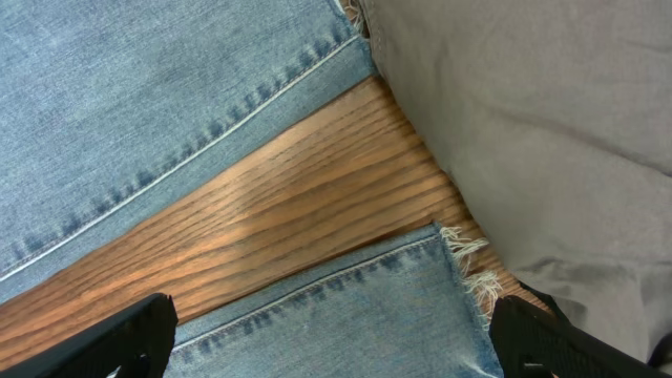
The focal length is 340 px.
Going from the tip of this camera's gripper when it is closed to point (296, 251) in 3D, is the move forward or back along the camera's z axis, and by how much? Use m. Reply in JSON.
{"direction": "forward", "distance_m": 0.101}

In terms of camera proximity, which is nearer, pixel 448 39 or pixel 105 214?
pixel 448 39

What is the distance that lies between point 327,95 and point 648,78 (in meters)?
0.152

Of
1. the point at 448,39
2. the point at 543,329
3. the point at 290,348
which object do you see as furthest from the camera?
the point at 290,348

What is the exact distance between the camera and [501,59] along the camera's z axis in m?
0.148

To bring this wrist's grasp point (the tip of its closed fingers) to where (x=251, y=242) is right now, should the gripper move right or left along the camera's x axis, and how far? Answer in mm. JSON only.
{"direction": "left", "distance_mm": 46}

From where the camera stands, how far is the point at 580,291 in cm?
17.5

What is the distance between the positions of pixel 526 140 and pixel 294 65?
0.118m

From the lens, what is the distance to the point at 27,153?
17.9 centimetres

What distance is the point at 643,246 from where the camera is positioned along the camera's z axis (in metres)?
0.164

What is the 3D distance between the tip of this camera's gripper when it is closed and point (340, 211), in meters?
0.101

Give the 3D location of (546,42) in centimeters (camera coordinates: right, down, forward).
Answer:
(9.5, -6.4, 14.9)

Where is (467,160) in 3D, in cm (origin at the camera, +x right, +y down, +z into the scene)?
(6.0, -1.2, 15.1)

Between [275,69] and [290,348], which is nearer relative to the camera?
[275,69]

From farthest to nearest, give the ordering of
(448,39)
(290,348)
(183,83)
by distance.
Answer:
1. (290,348)
2. (183,83)
3. (448,39)

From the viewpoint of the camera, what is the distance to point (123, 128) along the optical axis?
0.592 feet

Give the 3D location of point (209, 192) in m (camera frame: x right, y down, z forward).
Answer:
(-0.068, 0.003, 0.188)

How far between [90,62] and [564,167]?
0.238m

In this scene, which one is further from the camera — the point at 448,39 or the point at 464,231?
the point at 464,231

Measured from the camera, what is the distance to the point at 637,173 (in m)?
0.156

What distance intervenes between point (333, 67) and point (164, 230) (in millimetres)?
129

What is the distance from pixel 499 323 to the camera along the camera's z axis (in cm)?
9.2

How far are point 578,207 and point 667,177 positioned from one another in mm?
46

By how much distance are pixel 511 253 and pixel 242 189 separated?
0.471 ft

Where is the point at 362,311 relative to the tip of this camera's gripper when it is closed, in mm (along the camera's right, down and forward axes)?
(18, 39, 108)

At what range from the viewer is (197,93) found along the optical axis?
18.0cm

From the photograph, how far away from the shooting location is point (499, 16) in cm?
14.6
